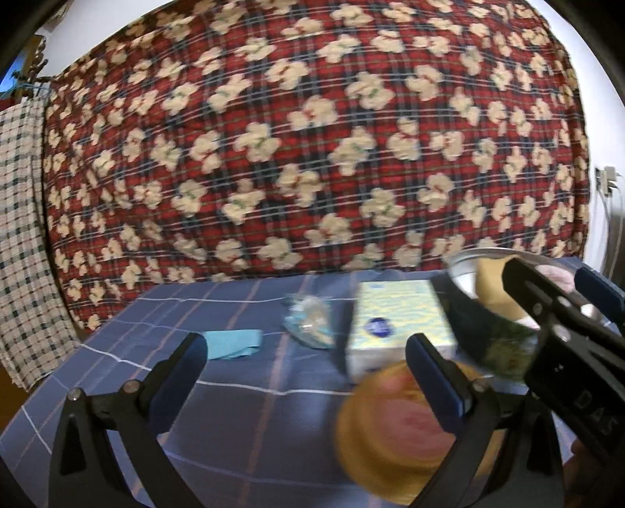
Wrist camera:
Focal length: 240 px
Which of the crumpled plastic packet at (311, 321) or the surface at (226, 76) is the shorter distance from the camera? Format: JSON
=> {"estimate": "crumpled plastic packet at (311, 321)"}
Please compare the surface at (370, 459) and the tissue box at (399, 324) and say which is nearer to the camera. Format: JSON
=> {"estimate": "surface at (370, 459)"}
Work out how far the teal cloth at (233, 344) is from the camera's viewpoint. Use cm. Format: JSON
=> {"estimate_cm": 26.7}
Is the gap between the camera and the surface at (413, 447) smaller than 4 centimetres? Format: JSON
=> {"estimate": false}
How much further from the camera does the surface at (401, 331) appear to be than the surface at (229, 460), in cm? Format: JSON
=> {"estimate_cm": 5.9}
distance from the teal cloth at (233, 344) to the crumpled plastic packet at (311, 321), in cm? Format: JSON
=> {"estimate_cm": 9.8}
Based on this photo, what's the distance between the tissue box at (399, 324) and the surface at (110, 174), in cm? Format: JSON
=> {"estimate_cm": 62.2}
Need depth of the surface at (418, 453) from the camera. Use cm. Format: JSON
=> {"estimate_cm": 8.9}
